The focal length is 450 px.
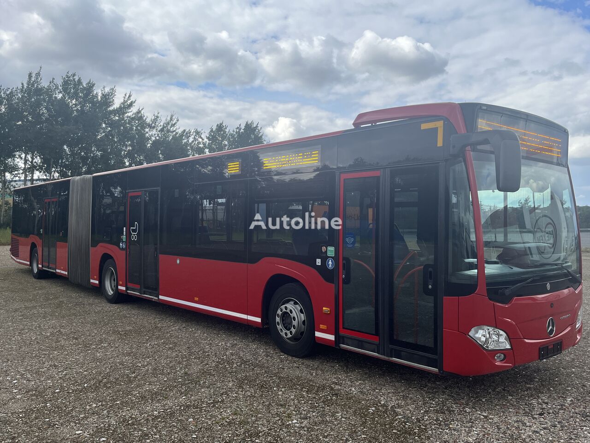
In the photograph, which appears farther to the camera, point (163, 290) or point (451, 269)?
point (163, 290)

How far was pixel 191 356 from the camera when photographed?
19.5 feet

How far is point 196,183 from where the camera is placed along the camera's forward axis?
758cm

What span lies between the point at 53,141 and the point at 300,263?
1368 inches

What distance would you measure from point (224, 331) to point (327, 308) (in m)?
2.64

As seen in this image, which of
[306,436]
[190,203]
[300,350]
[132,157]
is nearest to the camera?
[306,436]

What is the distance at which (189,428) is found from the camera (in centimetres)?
391

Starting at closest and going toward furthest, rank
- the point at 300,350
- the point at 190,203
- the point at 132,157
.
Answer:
the point at 300,350, the point at 190,203, the point at 132,157

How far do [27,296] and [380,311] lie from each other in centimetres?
934

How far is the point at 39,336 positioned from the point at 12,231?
35.7ft

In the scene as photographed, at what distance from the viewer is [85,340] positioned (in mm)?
6738

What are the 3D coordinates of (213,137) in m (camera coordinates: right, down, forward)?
(-10.73, -11.09, 59.06)

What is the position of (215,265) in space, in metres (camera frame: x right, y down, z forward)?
(-1.28, 0.70, 7.15)

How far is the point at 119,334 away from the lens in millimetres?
7137

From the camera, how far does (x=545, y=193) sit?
4879 mm

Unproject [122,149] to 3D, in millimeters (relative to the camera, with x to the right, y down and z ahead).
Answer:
(-15700, -6537, 40844)

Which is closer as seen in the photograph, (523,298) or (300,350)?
(523,298)

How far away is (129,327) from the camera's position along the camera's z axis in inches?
302

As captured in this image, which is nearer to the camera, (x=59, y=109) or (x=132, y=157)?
(x=59, y=109)

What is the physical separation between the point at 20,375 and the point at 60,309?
164 inches

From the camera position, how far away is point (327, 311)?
548 centimetres

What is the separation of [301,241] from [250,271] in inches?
43.4

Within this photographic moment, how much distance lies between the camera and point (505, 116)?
4762 millimetres
